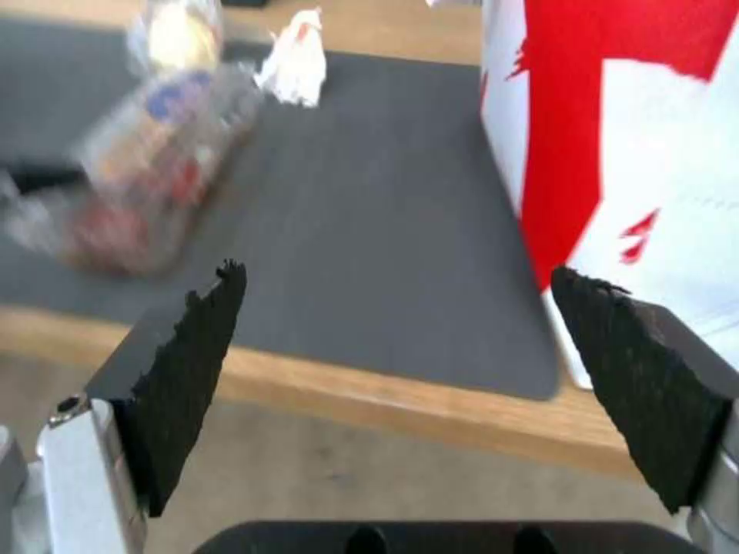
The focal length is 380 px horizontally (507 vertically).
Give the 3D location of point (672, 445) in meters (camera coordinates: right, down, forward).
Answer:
(0.065, 0.027, 0.080)

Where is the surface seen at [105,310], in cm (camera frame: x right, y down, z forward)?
(-17.5, 1.7, 24.7)

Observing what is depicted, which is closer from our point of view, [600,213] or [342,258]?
[600,213]

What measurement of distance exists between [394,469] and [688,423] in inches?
39.49

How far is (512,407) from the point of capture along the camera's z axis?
0.219m

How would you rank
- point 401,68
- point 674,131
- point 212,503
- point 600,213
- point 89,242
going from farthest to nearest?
point 212,503 > point 401,68 > point 89,242 > point 600,213 > point 674,131

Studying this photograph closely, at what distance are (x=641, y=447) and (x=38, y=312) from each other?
32.1 centimetres

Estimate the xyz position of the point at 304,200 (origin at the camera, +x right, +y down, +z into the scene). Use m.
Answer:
(-0.057, -0.049, 0.323)

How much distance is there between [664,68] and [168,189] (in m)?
0.297

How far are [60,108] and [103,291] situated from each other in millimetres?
246

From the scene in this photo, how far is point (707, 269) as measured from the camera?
18.1 centimetres

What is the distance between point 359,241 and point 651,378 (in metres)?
0.227

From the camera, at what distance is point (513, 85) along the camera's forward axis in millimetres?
230

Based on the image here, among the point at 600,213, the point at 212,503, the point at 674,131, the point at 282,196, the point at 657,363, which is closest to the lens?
the point at 657,363

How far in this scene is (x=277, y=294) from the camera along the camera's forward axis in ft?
0.857

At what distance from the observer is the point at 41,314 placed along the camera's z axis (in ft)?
0.795

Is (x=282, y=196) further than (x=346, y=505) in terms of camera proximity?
No

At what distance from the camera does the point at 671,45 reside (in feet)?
0.474

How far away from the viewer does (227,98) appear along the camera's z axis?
1.113ft

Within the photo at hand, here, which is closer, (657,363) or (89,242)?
(657,363)

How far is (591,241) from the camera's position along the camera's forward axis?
0.647 ft

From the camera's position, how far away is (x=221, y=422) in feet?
3.486

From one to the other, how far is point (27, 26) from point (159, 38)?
0.896 feet
